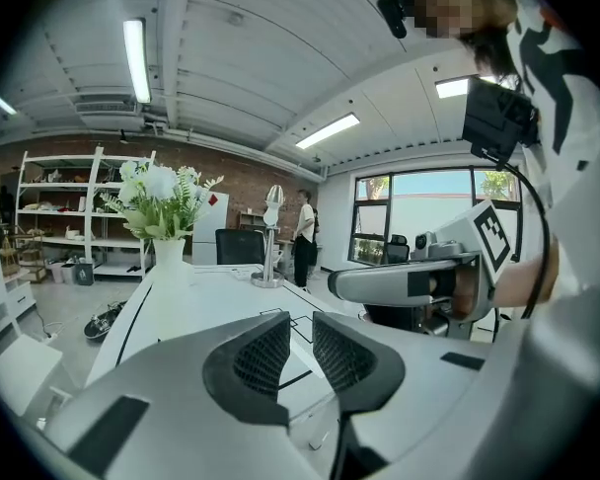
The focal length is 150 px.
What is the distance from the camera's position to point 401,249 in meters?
2.200

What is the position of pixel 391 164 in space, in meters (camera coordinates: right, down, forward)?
(1.883, -1.553, 2.589)

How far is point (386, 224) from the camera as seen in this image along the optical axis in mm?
2918

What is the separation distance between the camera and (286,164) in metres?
3.116

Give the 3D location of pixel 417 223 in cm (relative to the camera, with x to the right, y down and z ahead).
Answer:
(229.5, -31.0, 245.1)

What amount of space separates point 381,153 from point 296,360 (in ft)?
11.806

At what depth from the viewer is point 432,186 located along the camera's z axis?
7.200 ft

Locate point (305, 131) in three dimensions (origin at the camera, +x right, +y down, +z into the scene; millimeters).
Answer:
(101, -1991, 2374)

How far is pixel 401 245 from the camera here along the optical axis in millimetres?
2201

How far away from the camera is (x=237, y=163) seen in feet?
9.300

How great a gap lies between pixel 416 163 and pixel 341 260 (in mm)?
2718

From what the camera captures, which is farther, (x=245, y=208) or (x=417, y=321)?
(x=245, y=208)

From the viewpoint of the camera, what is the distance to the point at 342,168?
3434mm

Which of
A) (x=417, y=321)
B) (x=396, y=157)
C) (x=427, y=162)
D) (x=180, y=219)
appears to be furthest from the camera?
(x=396, y=157)

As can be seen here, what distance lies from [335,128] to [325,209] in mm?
2439

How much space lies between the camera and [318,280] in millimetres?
3309

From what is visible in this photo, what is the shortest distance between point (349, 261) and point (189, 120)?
4.603 metres

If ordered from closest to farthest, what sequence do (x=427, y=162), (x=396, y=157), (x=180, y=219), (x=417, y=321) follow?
1. (x=417, y=321)
2. (x=180, y=219)
3. (x=427, y=162)
4. (x=396, y=157)

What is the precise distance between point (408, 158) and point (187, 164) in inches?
165.42

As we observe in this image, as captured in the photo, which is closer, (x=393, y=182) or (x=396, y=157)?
(x=396, y=157)

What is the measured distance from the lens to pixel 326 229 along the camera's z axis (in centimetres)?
406.8

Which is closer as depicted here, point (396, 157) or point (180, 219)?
point (180, 219)

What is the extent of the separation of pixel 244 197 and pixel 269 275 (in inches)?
112.21
